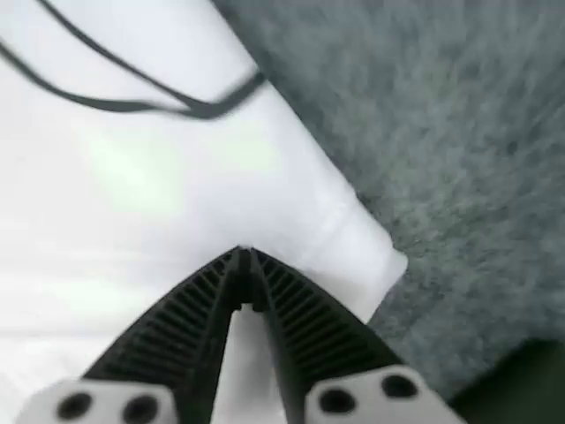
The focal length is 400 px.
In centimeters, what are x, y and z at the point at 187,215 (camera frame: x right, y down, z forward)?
(-2.7, 0.3, 12.2)

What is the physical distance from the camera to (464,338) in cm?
14.5

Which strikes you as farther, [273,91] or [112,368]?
[273,91]

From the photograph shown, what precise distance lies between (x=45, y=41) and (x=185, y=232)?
0.207 feet

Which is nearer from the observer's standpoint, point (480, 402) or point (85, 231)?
point (85, 231)

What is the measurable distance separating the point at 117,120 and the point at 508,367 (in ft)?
0.511

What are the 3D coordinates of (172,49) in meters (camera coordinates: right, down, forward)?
(-0.027, -0.040, 0.102)

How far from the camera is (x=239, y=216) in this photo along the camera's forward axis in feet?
0.401

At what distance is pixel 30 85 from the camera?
108 millimetres

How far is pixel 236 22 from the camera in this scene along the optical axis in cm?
10.5

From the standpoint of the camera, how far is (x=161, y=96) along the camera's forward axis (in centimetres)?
10.8

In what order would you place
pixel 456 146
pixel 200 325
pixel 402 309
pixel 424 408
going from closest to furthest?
pixel 424 408, pixel 200 325, pixel 456 146, pixel 402 309

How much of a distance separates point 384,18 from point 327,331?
0.264 feet

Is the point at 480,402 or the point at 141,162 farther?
the point at 480,402

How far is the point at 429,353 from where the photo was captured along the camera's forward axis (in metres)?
0.148

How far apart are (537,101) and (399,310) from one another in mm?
77

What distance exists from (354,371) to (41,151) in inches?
4.00

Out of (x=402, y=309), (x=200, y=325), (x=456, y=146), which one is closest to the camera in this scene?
(x=200, y=325)

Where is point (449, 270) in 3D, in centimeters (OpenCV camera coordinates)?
(5.7, 2.1, 13.3)

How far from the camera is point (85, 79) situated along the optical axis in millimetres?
107

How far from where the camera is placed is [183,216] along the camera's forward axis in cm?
12.2

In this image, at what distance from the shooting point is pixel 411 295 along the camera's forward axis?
13.7 cm

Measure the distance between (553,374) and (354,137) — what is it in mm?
109
